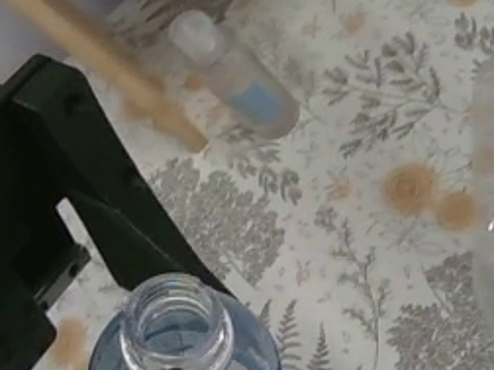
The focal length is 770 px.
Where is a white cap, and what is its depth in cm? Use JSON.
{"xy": [193, 32], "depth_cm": 50.0}
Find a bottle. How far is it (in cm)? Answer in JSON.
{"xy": [236, 77], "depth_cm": 53.0}
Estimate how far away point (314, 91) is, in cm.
58.9
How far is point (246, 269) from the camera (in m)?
0.563
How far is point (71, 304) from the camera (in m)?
0.624
